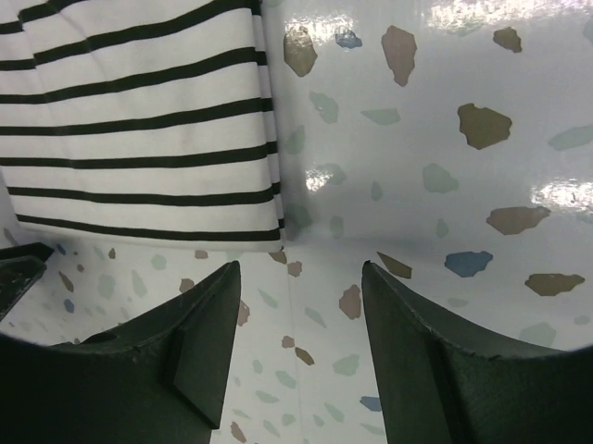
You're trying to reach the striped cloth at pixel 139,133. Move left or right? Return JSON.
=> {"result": "left"}
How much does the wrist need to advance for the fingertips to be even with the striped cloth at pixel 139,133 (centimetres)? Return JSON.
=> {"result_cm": 6.6}
